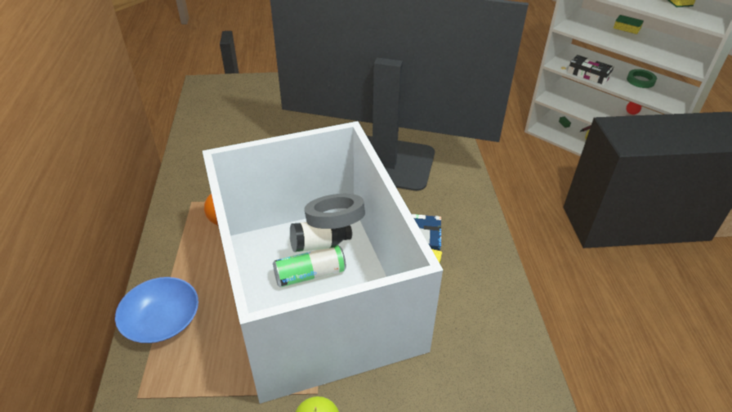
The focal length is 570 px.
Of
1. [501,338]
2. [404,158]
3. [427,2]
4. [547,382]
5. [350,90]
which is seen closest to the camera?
[547,382]

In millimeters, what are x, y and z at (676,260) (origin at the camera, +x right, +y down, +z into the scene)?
(1118, 195, 2046)

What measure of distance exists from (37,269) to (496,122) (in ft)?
3.12

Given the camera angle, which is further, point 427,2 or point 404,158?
point 404,158

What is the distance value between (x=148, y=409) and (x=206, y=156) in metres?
0.44

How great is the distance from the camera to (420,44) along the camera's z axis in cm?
114.5

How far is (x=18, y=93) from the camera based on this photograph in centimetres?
102.0

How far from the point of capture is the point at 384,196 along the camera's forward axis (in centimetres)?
100.5

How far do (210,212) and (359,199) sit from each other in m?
0.32

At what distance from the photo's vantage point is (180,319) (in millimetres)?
1033

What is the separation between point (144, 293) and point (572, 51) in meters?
2.08

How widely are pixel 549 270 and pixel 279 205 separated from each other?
1.19 m

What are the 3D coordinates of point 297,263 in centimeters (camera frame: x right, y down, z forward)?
(-12.8, 10.8, 106.6)

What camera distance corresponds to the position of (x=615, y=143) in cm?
183.4

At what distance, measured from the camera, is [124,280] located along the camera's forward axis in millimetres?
1497

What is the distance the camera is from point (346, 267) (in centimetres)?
112.7

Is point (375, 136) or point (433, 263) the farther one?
point (375, 136)

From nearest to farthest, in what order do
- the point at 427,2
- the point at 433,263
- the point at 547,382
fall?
the point at 433,263 < the point at 547,382 < the point at 427,2

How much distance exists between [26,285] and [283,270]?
1.492 ft

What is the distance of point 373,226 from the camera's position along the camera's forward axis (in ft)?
3.68

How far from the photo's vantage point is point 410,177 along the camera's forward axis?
1322mm

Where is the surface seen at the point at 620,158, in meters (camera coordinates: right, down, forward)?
(0.801, -0.150, 1.792)

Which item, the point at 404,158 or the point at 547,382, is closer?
the point at 547,382
